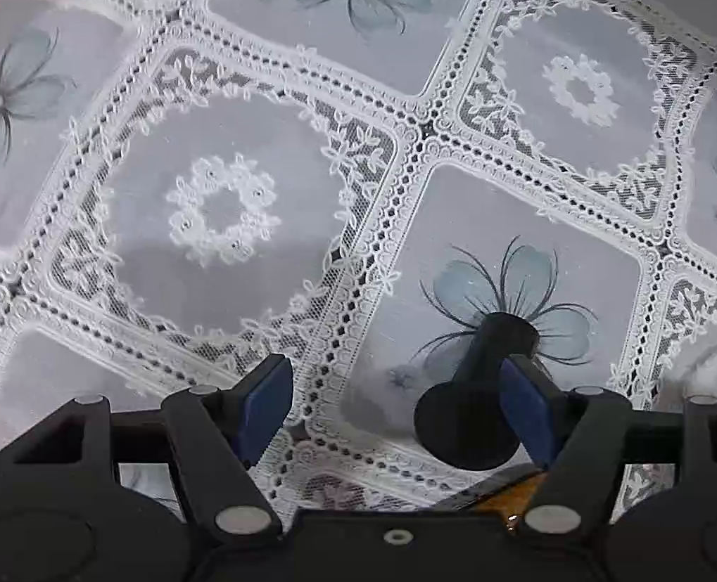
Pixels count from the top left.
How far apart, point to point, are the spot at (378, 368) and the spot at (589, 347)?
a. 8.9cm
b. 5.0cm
a.

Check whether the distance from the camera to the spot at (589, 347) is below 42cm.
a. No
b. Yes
b.

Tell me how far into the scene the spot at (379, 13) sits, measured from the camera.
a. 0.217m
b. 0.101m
a.

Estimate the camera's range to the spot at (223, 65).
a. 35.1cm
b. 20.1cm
b.

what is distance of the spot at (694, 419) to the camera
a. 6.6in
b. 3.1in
b.

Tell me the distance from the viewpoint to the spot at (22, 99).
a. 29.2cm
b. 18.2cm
b.

